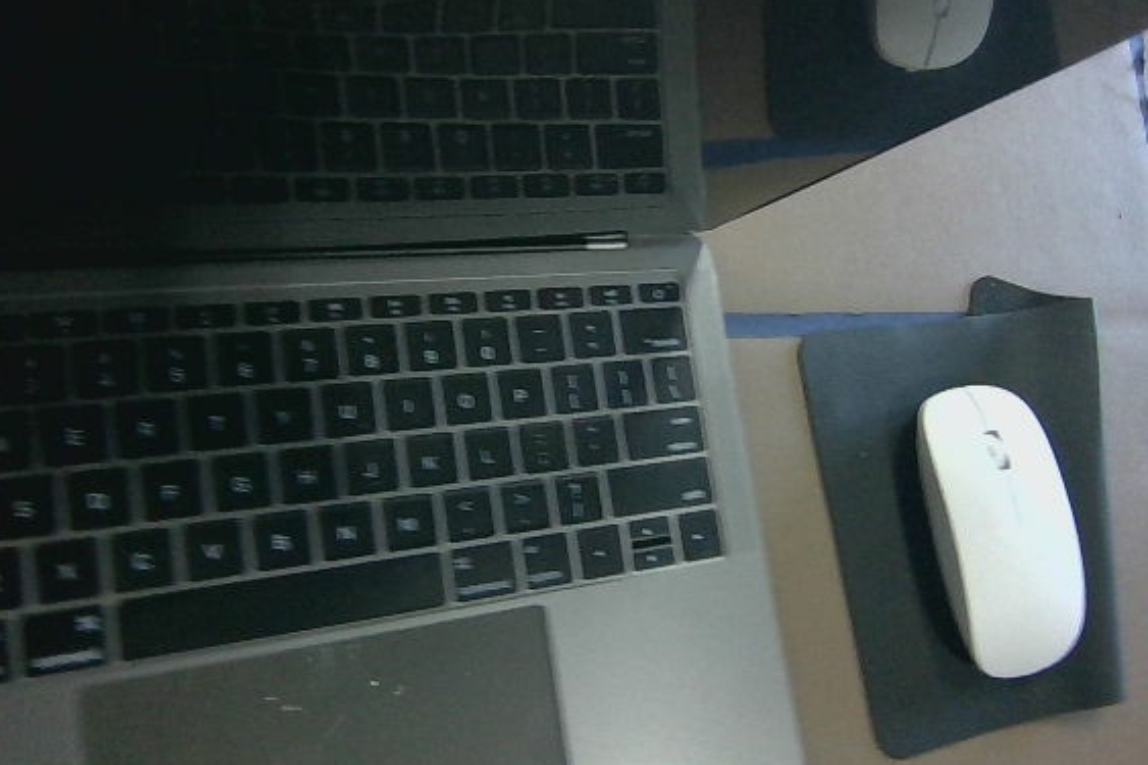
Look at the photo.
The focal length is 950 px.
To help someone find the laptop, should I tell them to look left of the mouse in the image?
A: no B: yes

B

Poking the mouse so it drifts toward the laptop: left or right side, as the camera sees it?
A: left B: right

B

